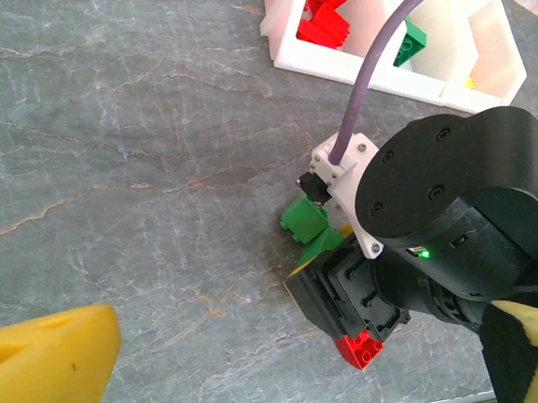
Q: If a marble started at the red lego at (362,348) and rolled straight toward the right edge of the photo, would it cross the photo's centre line?
A: No.
Q: Would the red lego at (362,348) survive a crop that discards the left half of the image?
A: Yes.
Q: With y measured downward from the top of the image, whose center has the higher y number, the red lego at (362,348) or the green legos at (307,223)?
A: The red lego.
Q: When handing tools across in bottom-to-top image order, which of the green legos at (307,223) or the red lego at (362,348) passes over first?
A: The red lego.
